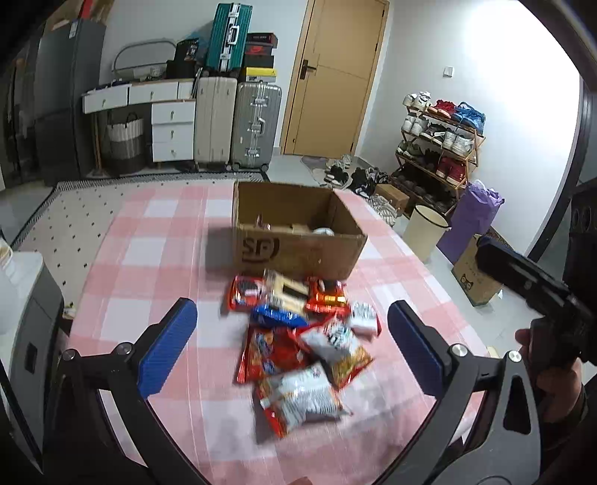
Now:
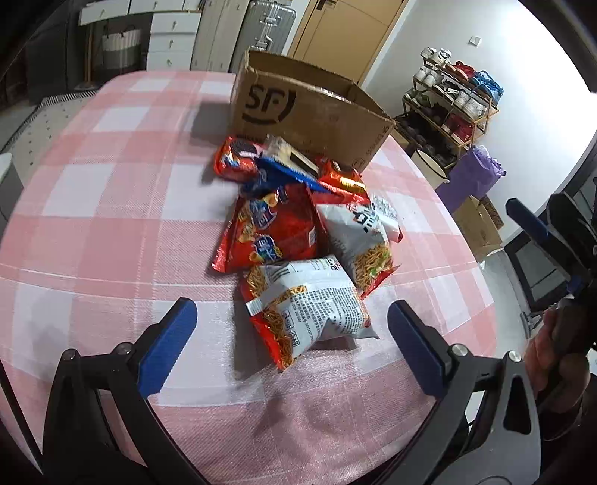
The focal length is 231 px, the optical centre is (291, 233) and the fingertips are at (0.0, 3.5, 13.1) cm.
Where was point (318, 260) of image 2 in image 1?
[304, 372]
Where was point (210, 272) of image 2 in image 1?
[236, 383]
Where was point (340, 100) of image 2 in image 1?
[317, 234]
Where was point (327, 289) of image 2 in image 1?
[308, 392]
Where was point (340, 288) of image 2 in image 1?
[316, 390]
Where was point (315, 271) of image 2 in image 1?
[300, 382]
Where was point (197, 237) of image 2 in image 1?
[224, 359]
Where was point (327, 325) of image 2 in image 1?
[307, 414]
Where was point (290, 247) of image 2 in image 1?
[286, 364]
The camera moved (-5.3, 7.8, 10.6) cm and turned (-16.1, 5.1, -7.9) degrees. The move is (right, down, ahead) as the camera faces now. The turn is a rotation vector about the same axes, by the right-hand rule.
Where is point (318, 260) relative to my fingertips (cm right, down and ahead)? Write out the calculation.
Match in image 1: (304, 372)
Lens distortion: large, but it mostly cancels out here
Without the rotation = (304, 372) rotated by (16.1, -5.1, 7.9) degrees = (270, 294)
Shift in x = 270 − 318 = -48 px
Pixels from centre = 270 − 291 = -21 px
Depth = (focal length × move right − pixels from centre × move ahead) ÷ shift = (231 × (-5.3) − (-21) × 10.6) ÷ (-48) = (-1224.3 − (-222.6)) ÷ (-48) = -1001.7 ÷ (-48) = 20.9 cm
Right of the camera = (x − centre x) × depth ÷ focal length = (318 − 291) × 20.9 ÷ 231 = 2.4 cm
Down from the camera = (y − centre y) × depth ÷ focal length = (260 − 233) × 20.9 ÷ 231 = 2.4 cm
Offset = (right, down, depth) − fingertips = (2.4, 2.4, 20.9) − (0.0, 3.5, 13.1) = (2.4, -1.1, 7.8) cm
If I closed now, would that point be between the fingertips? no
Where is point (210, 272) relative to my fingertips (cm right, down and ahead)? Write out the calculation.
Match in image 1: (236, 383)
Lens distortion: too large to triangulate
Depth ≈ 20.6 cm
Right of the camera ≈ -7.6 cm
Down from the camera ≈ 3.6 cm
Offset = (right, down, depth) − fingertips = (-7.6, 3.6, 20.6) − (0.0, 3.5, 13.1) = (-7.6, 0.1, 7.5) cm
If I closed now, would that point be between the fingertips? no
